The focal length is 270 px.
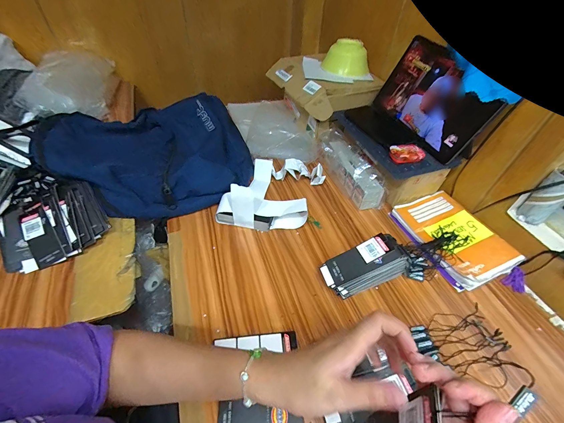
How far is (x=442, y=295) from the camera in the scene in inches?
18.41

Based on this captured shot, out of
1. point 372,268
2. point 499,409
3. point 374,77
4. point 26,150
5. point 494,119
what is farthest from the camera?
point 374,77

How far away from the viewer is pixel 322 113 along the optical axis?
0.67 metres

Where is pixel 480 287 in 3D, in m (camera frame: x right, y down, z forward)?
(0.358, 0.137, 0.482)

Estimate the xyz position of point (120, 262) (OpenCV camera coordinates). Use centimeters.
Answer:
(-28.8, 9.0, 47.7)

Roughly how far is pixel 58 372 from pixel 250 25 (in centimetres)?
124.2

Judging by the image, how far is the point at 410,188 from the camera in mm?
564

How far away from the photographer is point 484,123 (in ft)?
1.59

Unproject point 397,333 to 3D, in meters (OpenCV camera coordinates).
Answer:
(0.095, 0.101, 0.221)

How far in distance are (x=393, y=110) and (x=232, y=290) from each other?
0.56m

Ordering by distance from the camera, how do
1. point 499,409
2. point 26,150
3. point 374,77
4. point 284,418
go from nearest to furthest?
point 499,409 < point 284,418 < point 26,150 < point 374,77

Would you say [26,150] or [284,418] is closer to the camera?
[284,418]

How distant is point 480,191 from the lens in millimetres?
553

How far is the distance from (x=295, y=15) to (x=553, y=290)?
1143 mm

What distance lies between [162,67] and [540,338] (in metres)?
1.30

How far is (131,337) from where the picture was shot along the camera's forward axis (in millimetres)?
298

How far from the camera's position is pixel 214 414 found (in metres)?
0.34

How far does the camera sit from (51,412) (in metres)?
0.21

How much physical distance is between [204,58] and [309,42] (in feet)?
1.47

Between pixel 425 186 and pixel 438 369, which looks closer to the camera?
pixel 438 369

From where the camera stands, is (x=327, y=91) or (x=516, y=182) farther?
(x=327, y=91)

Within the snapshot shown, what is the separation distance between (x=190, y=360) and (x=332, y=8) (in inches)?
45.74

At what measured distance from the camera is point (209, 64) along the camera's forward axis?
1.16 metres
